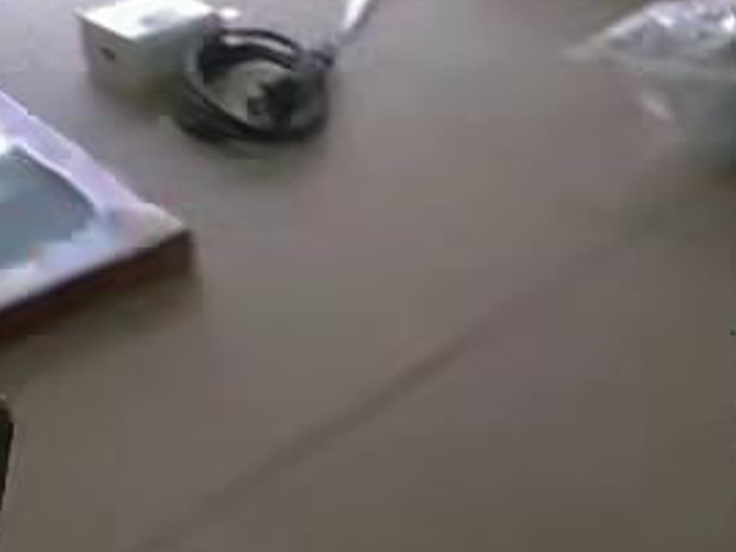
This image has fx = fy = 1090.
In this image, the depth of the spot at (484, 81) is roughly 454 mm.
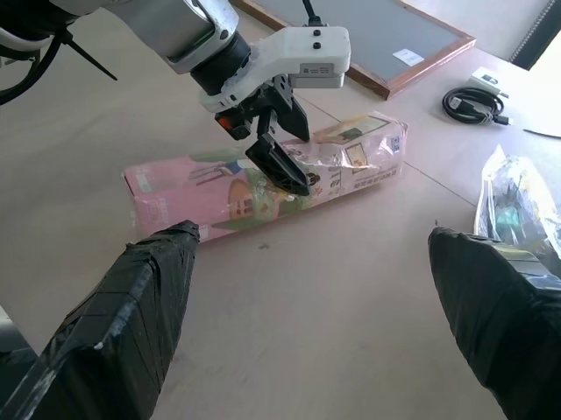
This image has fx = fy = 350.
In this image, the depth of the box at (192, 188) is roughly 254 mm.
